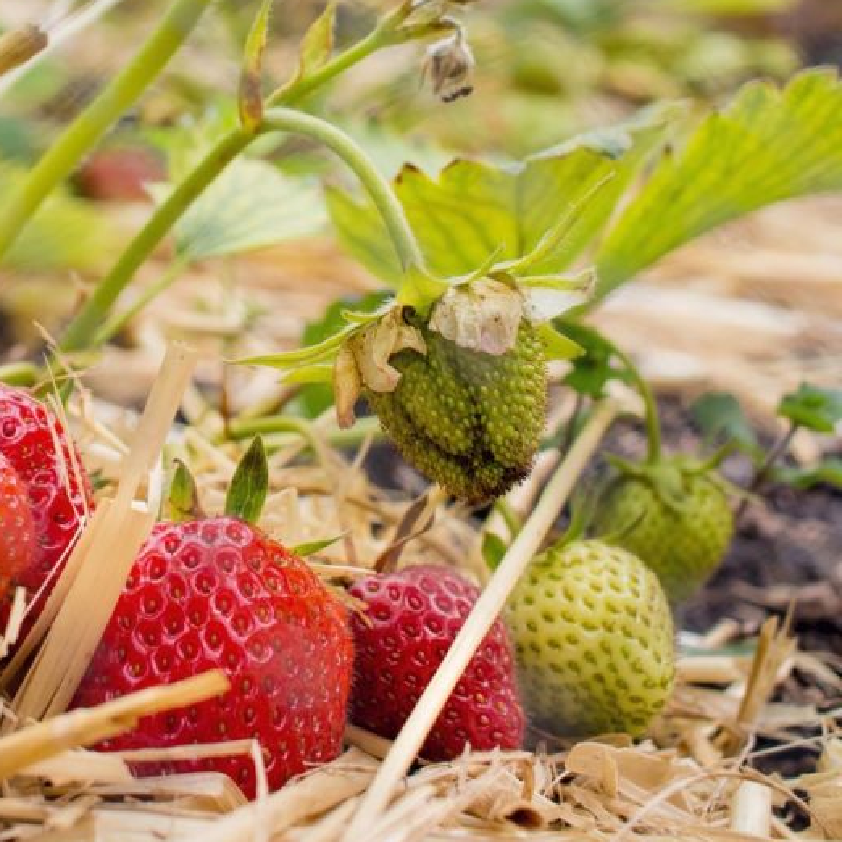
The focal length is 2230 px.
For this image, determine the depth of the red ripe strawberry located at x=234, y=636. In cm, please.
26.2 cm
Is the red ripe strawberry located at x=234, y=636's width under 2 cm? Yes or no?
No
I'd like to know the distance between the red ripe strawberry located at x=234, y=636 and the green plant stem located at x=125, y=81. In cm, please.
8.2 cm
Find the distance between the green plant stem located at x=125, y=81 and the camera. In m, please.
0.308 m
